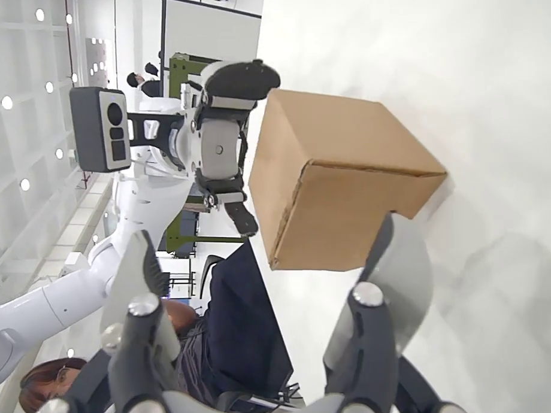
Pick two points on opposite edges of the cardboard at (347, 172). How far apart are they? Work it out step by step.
Physical size ≈ 11.2 cm
Edge pixels: (336, 270), (357, 99)
Apparent size = √((357 − 336)² + (270 − 99)²) = 172 px
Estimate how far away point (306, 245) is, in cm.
16.8
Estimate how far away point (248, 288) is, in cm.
70.3
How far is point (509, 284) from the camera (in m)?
0.11
